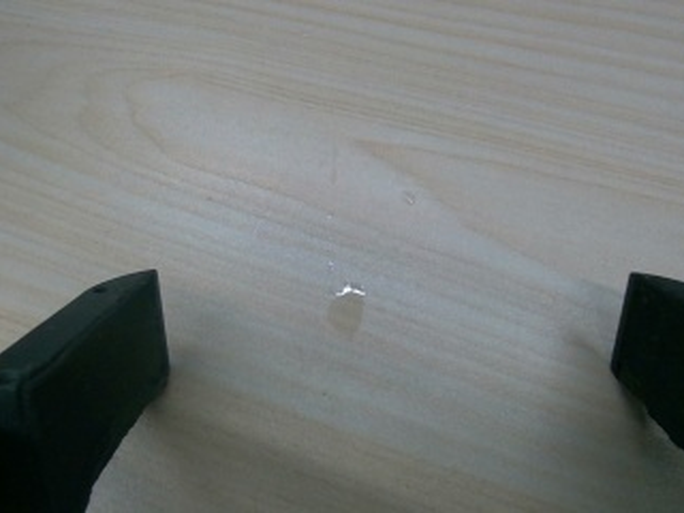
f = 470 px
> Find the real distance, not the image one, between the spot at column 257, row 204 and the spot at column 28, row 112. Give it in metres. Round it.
around 0.08 metres
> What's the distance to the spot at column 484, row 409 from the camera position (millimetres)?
around 94 millimetres
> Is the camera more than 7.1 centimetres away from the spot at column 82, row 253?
yes
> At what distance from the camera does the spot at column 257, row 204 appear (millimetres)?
around 117 millimetres
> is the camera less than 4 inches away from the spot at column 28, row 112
no
